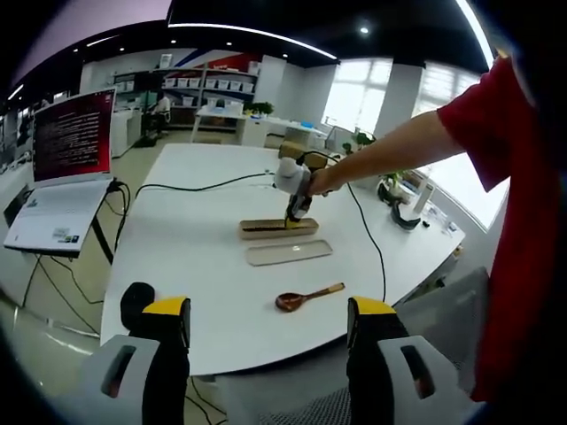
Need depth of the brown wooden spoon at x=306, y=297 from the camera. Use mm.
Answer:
359 mm
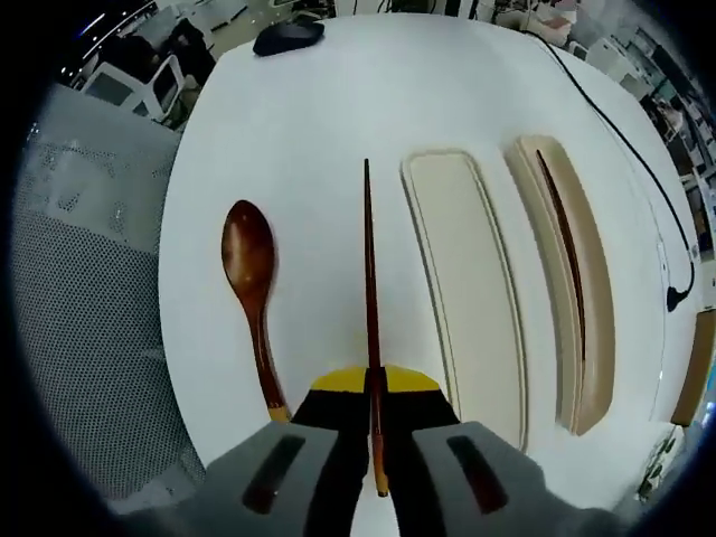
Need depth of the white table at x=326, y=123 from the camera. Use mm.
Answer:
164 mm
